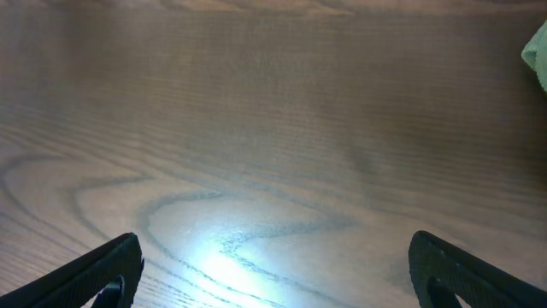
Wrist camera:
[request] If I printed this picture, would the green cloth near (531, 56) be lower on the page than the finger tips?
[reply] no
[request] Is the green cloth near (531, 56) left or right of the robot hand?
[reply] right
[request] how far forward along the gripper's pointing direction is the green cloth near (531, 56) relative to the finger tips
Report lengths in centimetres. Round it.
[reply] 15 cm
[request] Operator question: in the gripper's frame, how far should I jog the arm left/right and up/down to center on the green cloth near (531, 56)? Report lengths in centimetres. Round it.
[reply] right by 19 cm and up by 5 cm
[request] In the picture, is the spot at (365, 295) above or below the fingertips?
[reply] below
